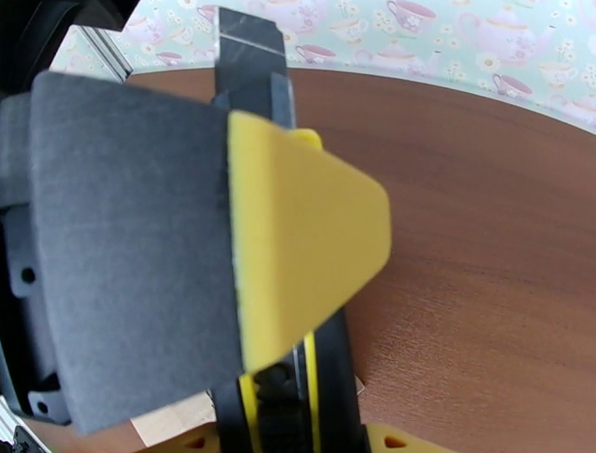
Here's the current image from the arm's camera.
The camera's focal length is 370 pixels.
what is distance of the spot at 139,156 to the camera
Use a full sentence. The camera sees the spot at 139,156 at a depth of 4.2 cm.
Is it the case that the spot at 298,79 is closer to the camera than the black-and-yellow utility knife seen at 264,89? Nope.
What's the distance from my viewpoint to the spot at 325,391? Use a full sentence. Relative to the camera, the spot at 325,391 sits at a depth of 7.2 cm.
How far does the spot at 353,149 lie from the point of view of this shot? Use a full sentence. Judging by eye, the spot at 353,149 is 45.8 cm from the camera.
